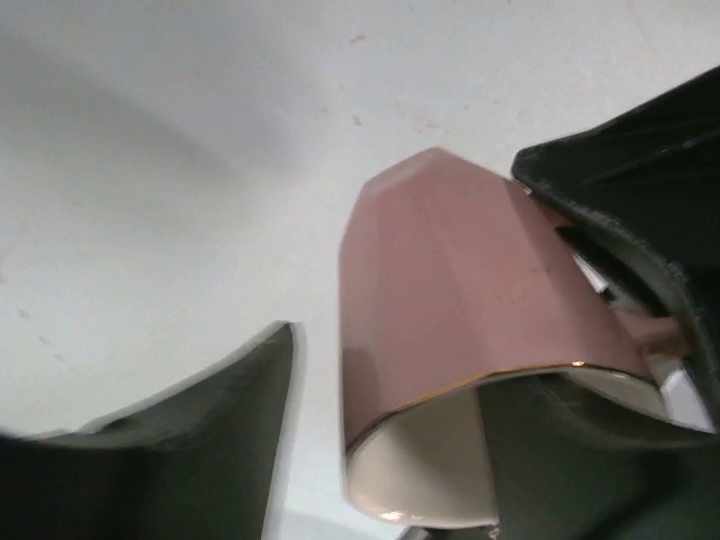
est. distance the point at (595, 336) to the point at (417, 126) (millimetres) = 179
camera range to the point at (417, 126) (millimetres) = 254
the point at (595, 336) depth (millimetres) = 100
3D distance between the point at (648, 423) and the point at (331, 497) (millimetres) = 302
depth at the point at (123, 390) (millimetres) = 259
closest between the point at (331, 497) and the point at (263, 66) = point at (263, 66)
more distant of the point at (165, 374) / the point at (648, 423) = point at (165, 374)
